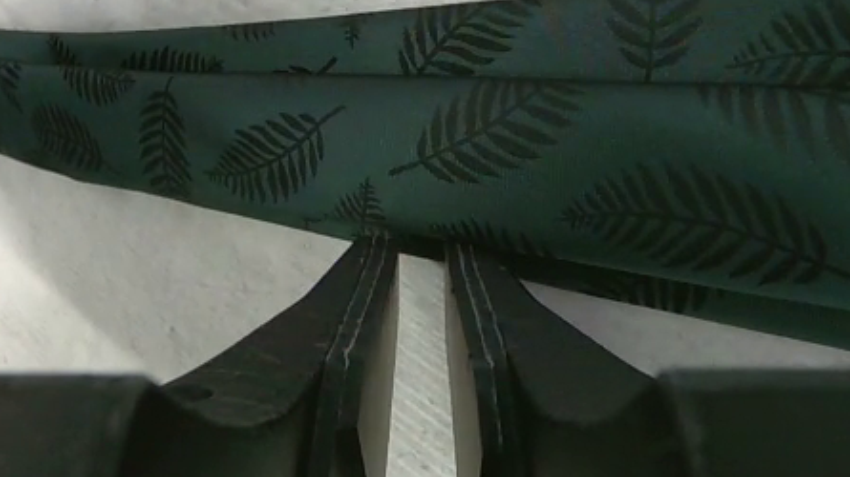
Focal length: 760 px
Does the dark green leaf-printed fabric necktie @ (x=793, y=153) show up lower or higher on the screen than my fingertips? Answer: higher
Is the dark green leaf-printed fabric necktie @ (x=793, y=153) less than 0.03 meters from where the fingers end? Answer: no
